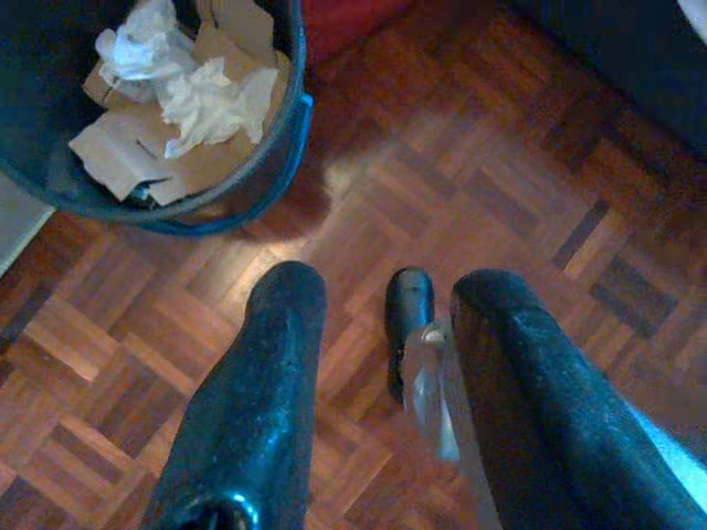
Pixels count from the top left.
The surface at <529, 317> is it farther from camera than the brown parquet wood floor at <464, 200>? Nope.
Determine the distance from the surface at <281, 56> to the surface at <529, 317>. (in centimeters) 46.8 cm.
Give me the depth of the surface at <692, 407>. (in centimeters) 66.1 cm.
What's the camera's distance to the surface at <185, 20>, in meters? 0.487 m.
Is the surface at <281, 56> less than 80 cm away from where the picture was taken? Yep.
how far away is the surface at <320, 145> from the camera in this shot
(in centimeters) 64.4 cm.
